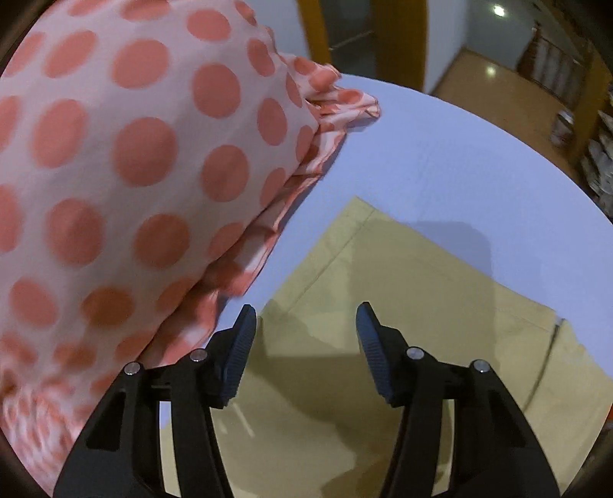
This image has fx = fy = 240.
Operator: What's the depth of the spot at pixel (x=363, y=372) in this frame?
Robot: Roughly 4.4 inches
Operator: Of the spot at pixel (x=307, y=271) and the spot at pixel (x=306, y=366), which one is farther from the camera?
Robot: The spot at pixel (x=307, y=271)
Operator: How far from the camera would you say the spot at pixel (x=331, y=339) is?
Robot: Roughly 4.9 inches
Operator: So how far is the spot at pixel (x=306, y=366) from the spot at pixel (x=363, y=372)?
Robot: Roughly 1.2 inches
